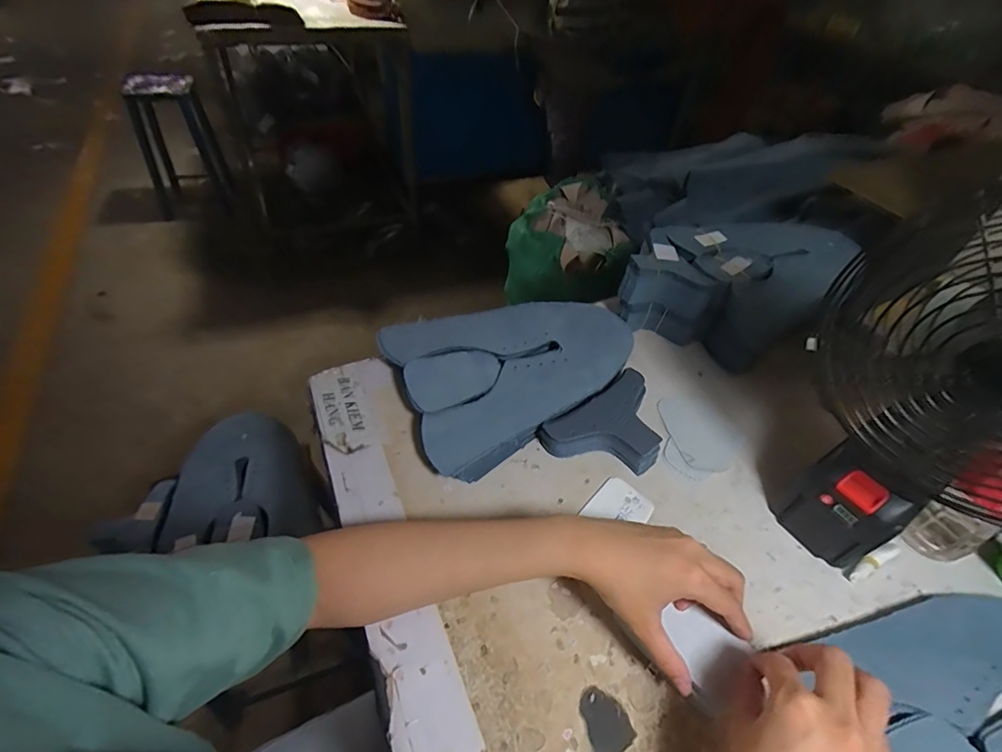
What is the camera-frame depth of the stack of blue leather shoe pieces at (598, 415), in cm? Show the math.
Edge pixels: (541, 445), (643, 377)
Physical size across the view ≈ 13.0 cm
Size in the image = √((643 - 541)² + (445 - 377)²) = 123 px
Focal length ≈ 470 px
Depth = focal length · physical size / size in the image = 470 · 13.0 / 123 = 49.7 cm
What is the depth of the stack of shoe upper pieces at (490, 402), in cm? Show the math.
Edge pixels: (377, 342), (634, 342)
Physical size across the view ≈ 29.6 cm
Size in the image = 634 - 377 = 257 px
Depth = focal length · physical size / size in the image = 470 · 29.6 / 257 = 54.1 cm
